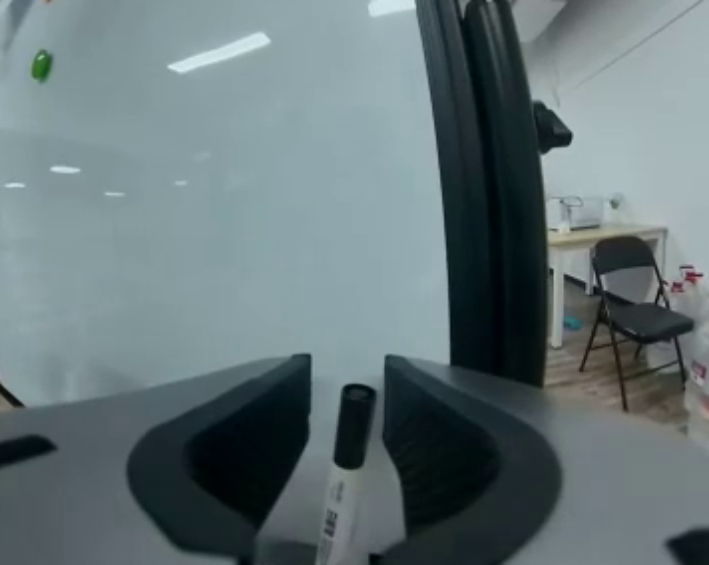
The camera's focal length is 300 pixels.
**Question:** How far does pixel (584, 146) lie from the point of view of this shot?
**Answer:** Around 260.5 cm.

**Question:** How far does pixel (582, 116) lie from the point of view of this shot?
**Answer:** Around 249.6 cm.

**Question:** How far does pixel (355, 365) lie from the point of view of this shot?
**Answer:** Around 15.2 cm.

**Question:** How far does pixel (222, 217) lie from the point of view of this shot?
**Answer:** Around 14.4 cm.

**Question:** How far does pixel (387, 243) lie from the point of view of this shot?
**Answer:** Around 13.3 cm.

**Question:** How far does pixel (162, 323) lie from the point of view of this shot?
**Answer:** Around 16.5 cm.

